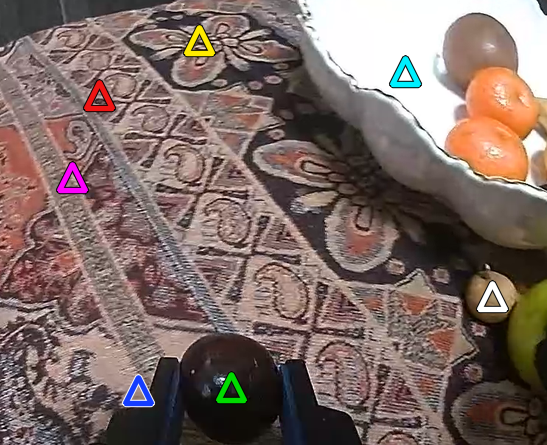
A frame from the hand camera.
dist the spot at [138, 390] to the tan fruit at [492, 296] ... 146 mm
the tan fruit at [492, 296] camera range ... 175 mm
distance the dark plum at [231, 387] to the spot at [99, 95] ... 207 mm
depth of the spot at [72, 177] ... 205 mm
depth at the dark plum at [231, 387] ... 102 mm
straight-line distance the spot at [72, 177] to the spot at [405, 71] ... 217 mm
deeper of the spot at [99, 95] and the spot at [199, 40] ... the spot at [199, 40]
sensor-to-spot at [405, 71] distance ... 285 mm
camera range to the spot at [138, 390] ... 147 mm
